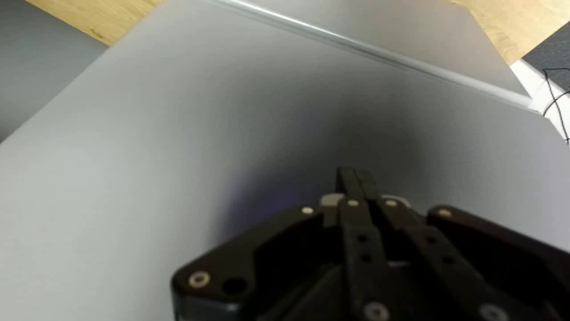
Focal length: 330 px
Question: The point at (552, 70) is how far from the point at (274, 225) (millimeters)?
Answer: 959 millimetres.

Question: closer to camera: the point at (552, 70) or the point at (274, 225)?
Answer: The point at (274, 225).

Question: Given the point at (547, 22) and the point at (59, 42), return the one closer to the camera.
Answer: The point at (547, 22).

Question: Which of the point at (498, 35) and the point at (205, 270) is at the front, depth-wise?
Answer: The point at (205, 270).

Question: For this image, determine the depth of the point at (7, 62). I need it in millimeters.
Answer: 817 millimetres.

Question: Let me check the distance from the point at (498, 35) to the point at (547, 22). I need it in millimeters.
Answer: 76 millimetres.

